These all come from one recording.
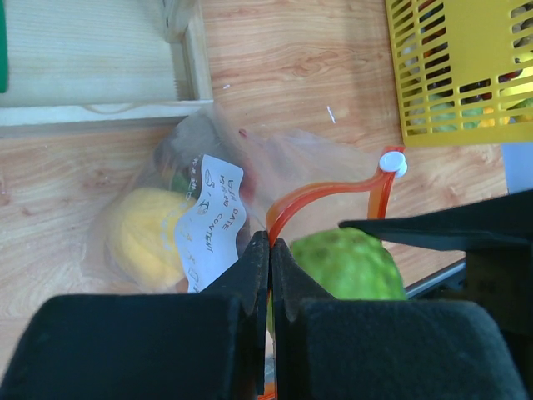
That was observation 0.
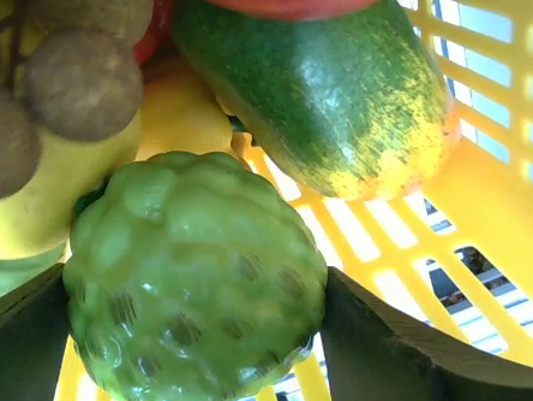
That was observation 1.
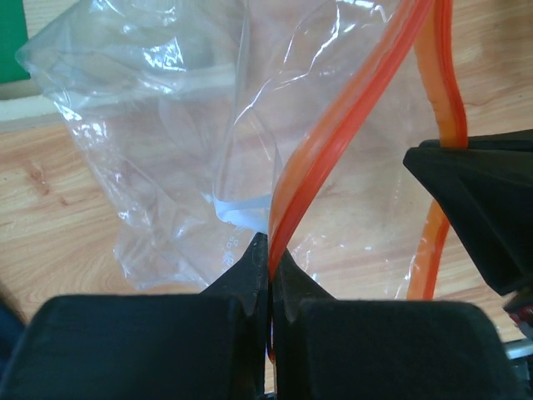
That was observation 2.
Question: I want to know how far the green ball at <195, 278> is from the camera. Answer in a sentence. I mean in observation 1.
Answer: That's 9.9 cm.

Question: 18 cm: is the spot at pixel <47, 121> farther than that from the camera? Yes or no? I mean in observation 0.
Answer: yes

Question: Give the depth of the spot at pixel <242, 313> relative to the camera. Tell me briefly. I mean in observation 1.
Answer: Looks like 10.2 cm.

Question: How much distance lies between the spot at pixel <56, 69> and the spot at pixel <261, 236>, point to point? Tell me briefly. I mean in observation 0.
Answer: About 32.0 cm.

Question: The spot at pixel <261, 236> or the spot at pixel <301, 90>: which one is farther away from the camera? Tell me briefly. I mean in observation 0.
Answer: Farther: the spot at pixel <301, 90>

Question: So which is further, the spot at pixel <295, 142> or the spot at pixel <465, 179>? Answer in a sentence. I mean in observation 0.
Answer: I'd go with the spot at pixel <465, 179>.

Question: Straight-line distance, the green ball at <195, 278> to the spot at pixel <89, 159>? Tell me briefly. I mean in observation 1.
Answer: Roughly 4.1 cm.

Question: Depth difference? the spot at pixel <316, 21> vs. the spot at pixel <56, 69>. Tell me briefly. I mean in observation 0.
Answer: Looks like 13.0 cm.

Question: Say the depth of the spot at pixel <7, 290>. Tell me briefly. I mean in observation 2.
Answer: Somewhere near 34.0 cm.

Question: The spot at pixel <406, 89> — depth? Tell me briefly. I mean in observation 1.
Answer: 15.4 cm or so.

